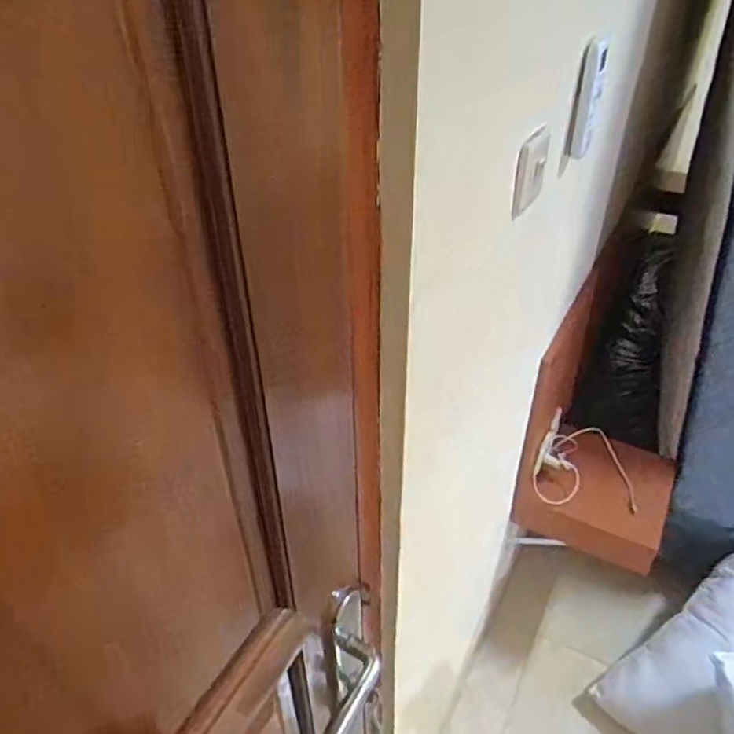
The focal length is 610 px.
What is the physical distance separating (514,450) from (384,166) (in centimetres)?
105.1

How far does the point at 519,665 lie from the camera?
1631 millimetres

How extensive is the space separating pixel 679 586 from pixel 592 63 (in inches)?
54.74

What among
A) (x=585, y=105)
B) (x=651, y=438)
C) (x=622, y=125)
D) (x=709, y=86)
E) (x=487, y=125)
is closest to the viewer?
(x=585, y=105)

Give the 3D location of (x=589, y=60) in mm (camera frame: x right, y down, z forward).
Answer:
(267, -368, 728)

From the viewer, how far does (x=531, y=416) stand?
4.222ft

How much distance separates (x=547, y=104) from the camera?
0.78 metres

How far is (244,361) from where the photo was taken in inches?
13.91

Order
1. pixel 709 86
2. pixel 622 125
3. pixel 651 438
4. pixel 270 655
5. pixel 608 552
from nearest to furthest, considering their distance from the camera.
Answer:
pixel 270 655 → pixel 622 125 → pixel 608 552 → pixel 651 438 → pixel 709 86

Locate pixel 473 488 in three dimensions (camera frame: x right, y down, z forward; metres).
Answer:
(0.258, 0.294, 1.471)

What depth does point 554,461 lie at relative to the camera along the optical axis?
1430 mm

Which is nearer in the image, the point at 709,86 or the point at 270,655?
the point at 270,655

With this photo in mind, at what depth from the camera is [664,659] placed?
4.773 feet

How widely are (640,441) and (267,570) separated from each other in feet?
6.05

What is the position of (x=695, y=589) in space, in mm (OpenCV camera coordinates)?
(854, 579, 1579)

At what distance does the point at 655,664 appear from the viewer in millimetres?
1467

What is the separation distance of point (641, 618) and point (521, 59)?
144.9 cm

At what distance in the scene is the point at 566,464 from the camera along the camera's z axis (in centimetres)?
143.3

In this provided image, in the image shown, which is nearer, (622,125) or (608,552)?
(622,125)

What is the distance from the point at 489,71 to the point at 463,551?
3.639 feet

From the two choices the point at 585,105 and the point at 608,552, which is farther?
the point at 608,552

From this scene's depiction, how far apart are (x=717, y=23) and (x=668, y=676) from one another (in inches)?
79.90

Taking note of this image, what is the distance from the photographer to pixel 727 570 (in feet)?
5.06
